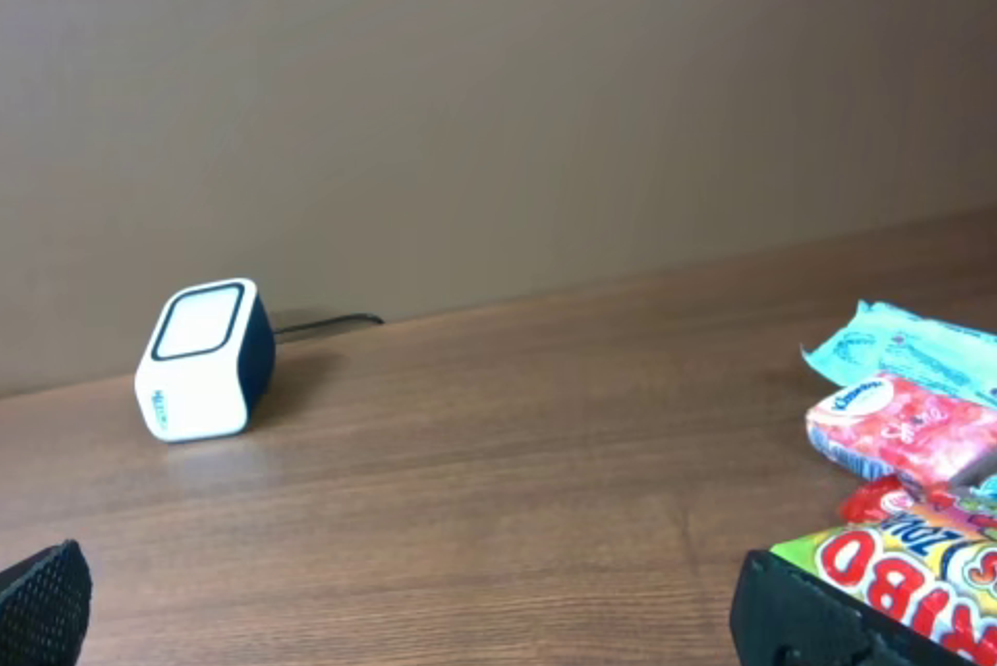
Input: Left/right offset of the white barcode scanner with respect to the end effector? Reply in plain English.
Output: Close to 16 centimeters left.
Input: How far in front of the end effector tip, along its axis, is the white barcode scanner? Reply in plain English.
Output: 38 centimeters in the pointing direction.
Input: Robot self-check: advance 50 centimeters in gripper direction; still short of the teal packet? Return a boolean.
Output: false
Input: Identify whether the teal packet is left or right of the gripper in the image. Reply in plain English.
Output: Should be right.
